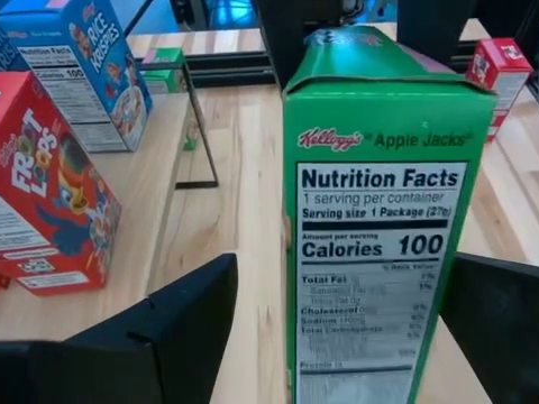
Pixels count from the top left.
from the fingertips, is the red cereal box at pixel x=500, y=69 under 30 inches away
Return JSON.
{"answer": true}
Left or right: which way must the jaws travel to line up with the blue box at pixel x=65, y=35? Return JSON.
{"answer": "left"}
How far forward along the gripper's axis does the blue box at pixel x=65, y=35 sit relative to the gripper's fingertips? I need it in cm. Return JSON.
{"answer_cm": 16.2}
